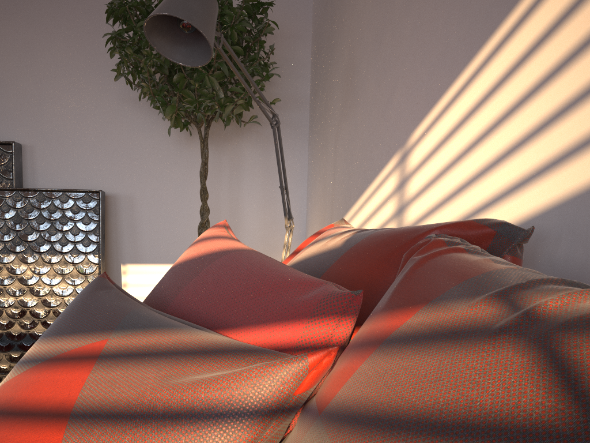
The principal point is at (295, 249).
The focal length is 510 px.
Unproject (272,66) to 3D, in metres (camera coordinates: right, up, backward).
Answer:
(-0.12, 0.99, -2.75)

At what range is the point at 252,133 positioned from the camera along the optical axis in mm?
2784

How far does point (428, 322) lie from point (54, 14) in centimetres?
278

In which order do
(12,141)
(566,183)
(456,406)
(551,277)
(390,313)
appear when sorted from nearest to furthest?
(456,406)
(551,277)
(390,313)
(566,183)
(12,141)

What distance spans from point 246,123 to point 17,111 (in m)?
1.17

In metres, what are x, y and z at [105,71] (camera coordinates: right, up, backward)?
(-0.98, 0.92, -2.63)

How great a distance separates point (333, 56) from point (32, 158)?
5.32 feet

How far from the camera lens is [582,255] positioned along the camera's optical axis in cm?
70

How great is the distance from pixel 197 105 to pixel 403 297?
6.07ft

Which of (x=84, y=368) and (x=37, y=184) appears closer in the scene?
(x=84, y=368)

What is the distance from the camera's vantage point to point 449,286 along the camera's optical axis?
1.66ft

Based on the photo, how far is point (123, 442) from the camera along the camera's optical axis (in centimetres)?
51

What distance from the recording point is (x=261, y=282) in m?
0.74

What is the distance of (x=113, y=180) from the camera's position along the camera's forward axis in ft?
8.89

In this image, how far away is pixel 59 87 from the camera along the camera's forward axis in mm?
2611

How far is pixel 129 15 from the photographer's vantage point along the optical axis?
2.20m

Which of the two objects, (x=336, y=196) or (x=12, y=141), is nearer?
(x=336, y=196)

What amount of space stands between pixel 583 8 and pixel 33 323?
2.57 m

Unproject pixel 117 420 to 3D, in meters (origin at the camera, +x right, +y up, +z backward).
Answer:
(-0.18, -0.18, -0.53)

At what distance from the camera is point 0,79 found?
2.57 meters

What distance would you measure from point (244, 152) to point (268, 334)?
87.7 inches

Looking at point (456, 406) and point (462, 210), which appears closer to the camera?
point (456, 406)

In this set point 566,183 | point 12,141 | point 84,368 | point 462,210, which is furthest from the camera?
point 12,141
